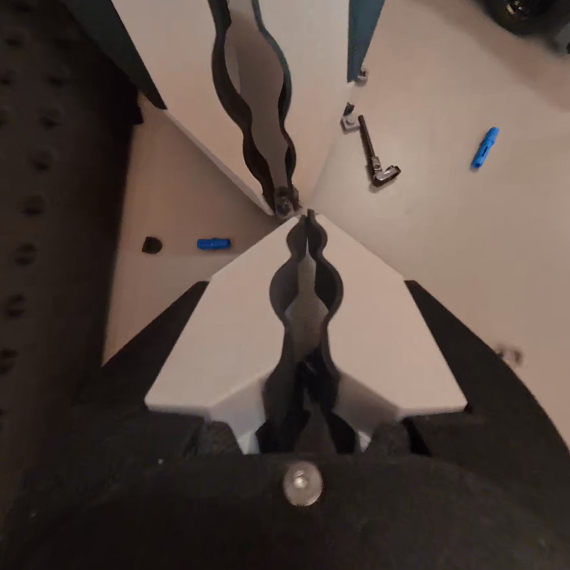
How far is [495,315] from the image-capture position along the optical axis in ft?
0.515

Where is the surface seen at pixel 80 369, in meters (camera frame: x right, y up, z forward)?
(-0.085, -0.035, 0.154)

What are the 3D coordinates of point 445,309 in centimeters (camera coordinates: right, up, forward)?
(4.1, -0.6, 8.5)

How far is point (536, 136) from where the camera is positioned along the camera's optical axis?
0.168m

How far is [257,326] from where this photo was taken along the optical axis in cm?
8.3

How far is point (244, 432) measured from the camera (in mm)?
77

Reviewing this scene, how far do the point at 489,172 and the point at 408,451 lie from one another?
0.163 meters

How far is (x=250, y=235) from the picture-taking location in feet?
0.552

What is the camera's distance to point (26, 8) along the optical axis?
0.549 ft

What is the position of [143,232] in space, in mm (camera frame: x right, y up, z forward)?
(-70, 27, 171)

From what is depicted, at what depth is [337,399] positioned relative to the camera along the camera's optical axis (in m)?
0.076

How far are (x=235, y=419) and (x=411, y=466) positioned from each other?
0.034 meters

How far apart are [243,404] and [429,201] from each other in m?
0.142

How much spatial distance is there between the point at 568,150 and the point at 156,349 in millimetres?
218

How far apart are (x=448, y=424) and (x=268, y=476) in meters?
0.033

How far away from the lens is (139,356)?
77 mm

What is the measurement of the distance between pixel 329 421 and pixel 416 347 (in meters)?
0.091

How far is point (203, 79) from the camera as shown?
10.1cm
